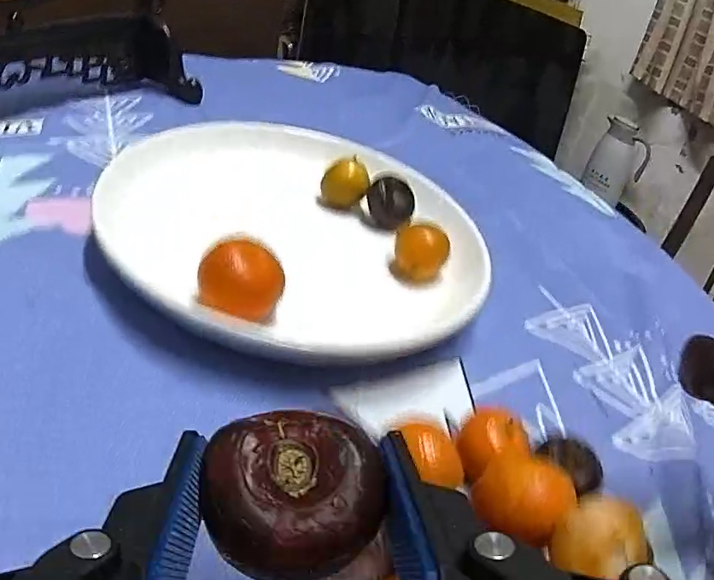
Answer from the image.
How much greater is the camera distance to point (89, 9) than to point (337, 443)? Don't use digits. Thirty-five inches
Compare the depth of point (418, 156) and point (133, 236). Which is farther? Point (418, 156)
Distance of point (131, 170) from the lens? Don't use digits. Thirteen inches
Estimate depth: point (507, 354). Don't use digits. Thirteen inches
